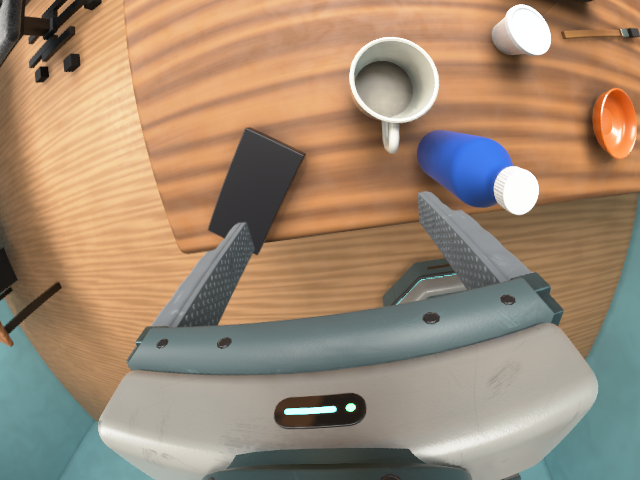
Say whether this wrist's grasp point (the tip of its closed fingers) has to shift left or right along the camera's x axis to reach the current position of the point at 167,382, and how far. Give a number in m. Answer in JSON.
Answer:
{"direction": "left", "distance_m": 0.051}

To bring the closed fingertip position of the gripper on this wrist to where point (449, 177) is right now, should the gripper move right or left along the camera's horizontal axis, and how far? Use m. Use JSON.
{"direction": "right", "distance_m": 0.110}

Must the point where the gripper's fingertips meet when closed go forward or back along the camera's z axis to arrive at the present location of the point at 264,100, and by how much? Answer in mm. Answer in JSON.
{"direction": "forward", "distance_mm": 140}

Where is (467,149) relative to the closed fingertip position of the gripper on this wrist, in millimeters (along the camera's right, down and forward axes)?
(119, -65, 6)

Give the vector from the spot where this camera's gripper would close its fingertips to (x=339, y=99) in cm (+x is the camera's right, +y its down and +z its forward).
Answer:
(1.6, -17.2, 13.2)

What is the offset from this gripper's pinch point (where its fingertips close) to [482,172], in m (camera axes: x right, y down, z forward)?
(0.123, -0.041, -0.009)

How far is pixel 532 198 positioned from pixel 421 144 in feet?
0.644

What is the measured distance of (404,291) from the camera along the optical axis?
44.57 inches

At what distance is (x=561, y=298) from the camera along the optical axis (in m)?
1.249

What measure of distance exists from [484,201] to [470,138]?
60 mm

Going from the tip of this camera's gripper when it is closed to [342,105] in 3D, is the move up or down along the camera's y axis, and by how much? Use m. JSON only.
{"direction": "up", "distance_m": 0.164}

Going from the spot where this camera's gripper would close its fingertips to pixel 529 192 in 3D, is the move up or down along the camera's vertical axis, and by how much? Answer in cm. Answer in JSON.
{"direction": "up", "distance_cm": 2.1}

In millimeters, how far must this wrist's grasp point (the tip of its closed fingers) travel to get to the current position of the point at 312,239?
1038

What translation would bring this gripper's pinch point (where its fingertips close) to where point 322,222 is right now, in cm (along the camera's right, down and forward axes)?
(-0.6, -1.2, 20.7)

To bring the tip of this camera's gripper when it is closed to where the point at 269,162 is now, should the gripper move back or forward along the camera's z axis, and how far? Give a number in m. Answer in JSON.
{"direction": "forward", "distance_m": 0.157}

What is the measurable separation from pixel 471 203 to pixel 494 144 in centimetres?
5.9

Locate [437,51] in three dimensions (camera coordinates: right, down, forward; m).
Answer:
(0.157, -0.253, 0.296)

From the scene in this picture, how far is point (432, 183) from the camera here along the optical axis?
1.225ft

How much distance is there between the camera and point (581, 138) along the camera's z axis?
0.304 meters

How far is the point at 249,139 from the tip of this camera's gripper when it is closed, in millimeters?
216
